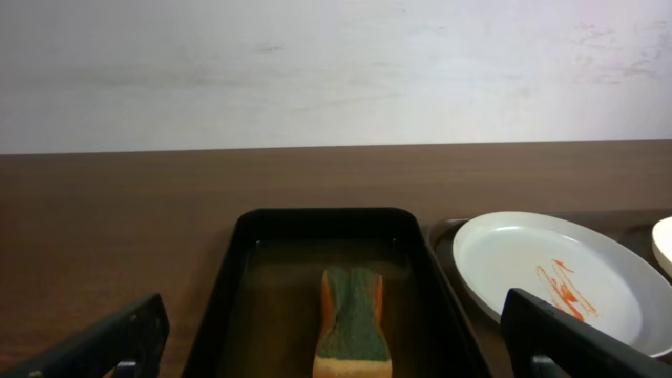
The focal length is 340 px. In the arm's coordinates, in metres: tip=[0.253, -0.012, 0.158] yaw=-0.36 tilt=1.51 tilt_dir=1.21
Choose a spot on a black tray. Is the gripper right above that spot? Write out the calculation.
Black tray: at (259, 327)
Where the gripper would land: below the image
Error right in the image: about -0.061 m
Error up in the image: about 0.126 m
Image right, in the arm's axes = (cos(yaw), sin(yaw)) = (cos(-0.36), sin(-0.36)) = (0.936, -0.352)
Image up, in the arm's axes = (-sin(yaw), cos(yaw)) = (0.352, 0.936)
Move = error right * image right + error up * image up = -0.061 * (0.936, -0.352) + 0.126 * (0.352, 0.936) = (-0.013, 0.139) m
Target = tip + move = (0.253, -0.012) + (-0.013, 0.139) = (0.240, 0.127) m
Length of the move = sqrt((-0.013)^2 + 0.139^2) = 0.140 m
Lined up (within 0.02 m)? 0.140 >= 0.02, so no
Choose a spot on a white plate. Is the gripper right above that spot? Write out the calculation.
White plate: at (509, 245)
Where the gripper would land: below the image
Error right in the image: about 0.197 m
Error up in the image: about 0.232 m
Image right, in the arm's axes = (cos(yaw), sin(yaw)) = (cos(-0.36), sin(-0.36)) = (0.936, -0.352)
Image up, in the arm's axes = (-sin(yaw), cos(yaw)) = (0.352, 0.936)
Move = error right * image right + error up * image up = 0.197 * (0.936, -0.352) + 0.232 * (0.352, 0.936) = (0.266, 0.148) m
Target = tip + move = (0.253, -0.012) + (0.266, 0.148) = (0.519, 0.136) m
Length of the move = sqrt(0.266^2 + 0.148^2) = 0.304 m
Lined up (within 0.02 m)? 0.304 >= 0.02, so no
